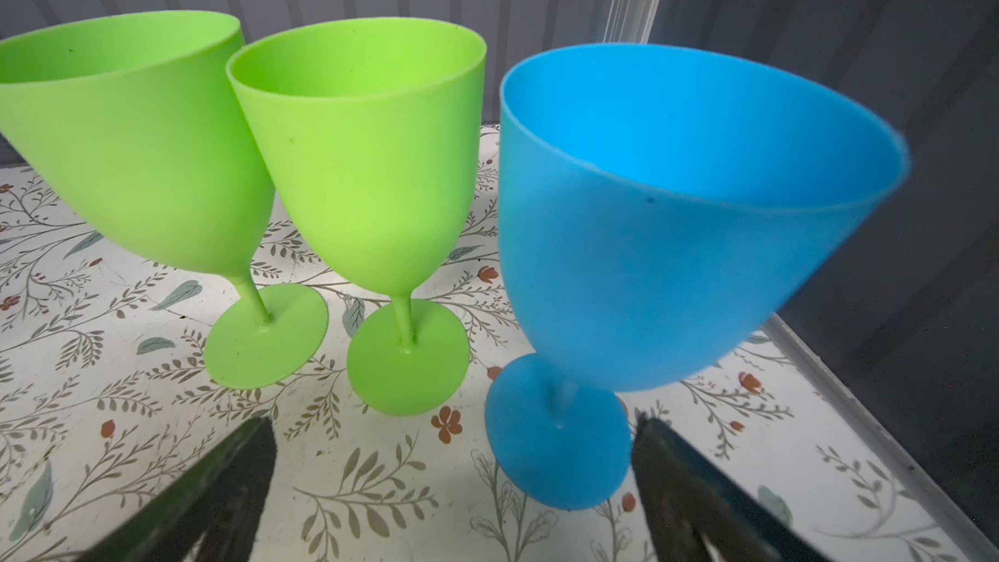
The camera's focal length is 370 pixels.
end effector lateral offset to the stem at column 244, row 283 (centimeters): 11.9 left
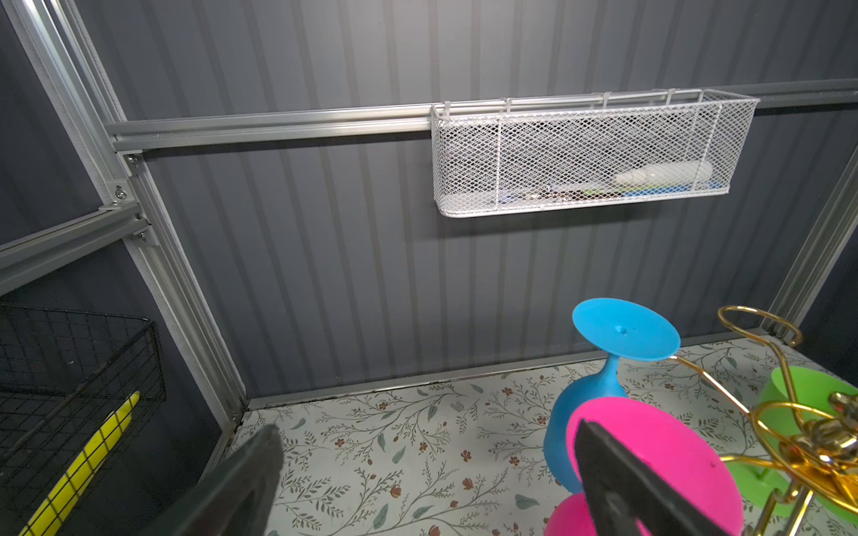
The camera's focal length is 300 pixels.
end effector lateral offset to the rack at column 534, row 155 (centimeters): 13.4 right
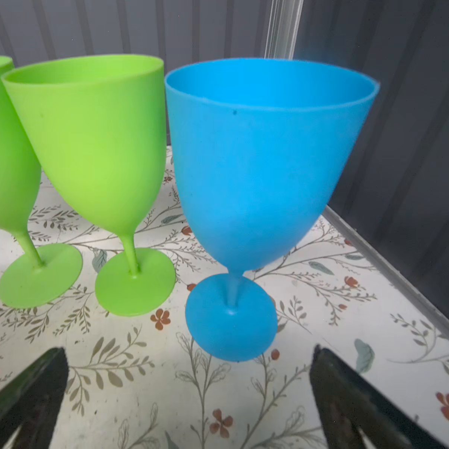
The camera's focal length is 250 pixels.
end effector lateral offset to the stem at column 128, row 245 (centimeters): 5.3 left
